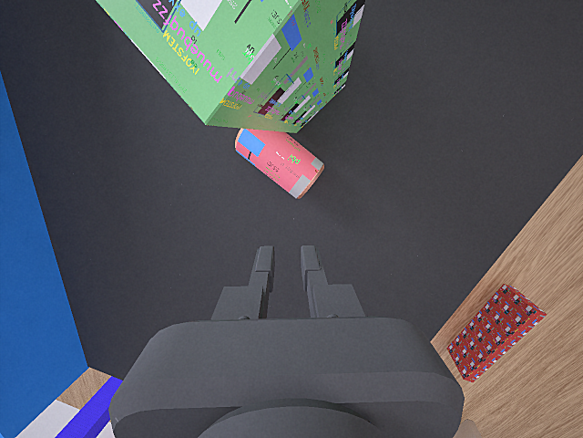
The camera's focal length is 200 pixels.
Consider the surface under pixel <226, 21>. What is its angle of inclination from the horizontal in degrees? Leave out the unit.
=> 0
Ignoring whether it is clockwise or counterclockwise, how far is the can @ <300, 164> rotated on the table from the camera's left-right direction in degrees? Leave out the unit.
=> 37
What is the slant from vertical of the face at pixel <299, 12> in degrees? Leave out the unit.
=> 1
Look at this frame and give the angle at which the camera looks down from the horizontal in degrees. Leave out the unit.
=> 65
